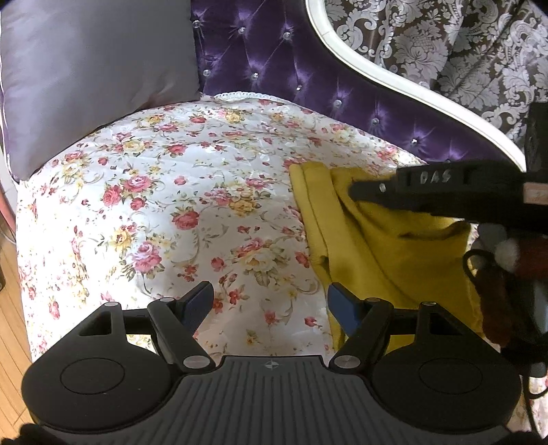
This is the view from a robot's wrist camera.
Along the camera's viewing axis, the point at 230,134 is 34.0 centimetres out.
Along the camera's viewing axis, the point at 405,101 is 44.3 centimetres out.
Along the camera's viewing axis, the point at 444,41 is 33.2 centimetres out.
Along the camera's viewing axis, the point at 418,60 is 39.8 centimetres out.
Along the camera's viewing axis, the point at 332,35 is 43.1 centimetres out.
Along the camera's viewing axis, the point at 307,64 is 45.7 centimetres out.
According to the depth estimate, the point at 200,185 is 25.5 centimetres from the camera.
